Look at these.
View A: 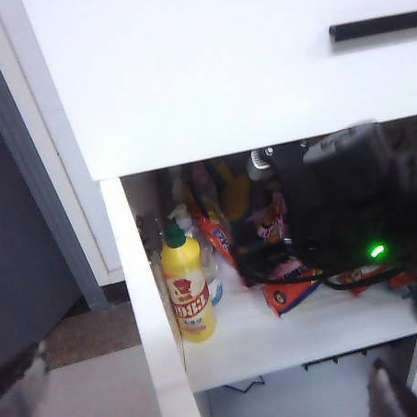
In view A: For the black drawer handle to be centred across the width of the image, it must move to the left.
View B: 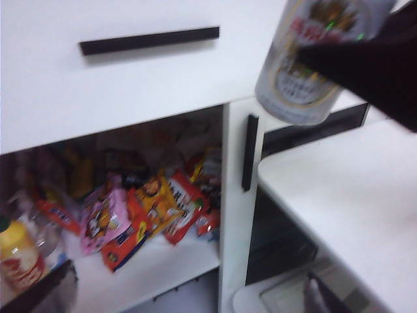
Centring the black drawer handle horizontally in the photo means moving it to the right.
